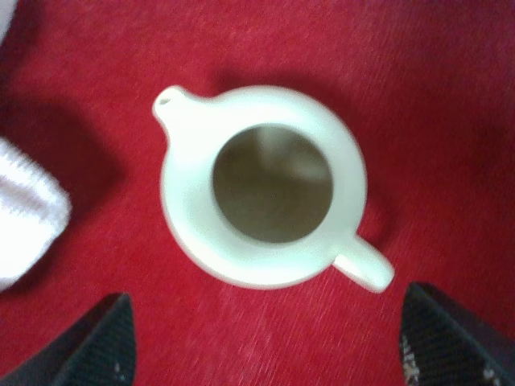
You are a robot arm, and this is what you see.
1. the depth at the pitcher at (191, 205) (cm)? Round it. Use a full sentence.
Along the camera's viewing axis, the pitcher at (191, 205) is 18 cm out.
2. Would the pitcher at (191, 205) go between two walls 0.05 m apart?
No.
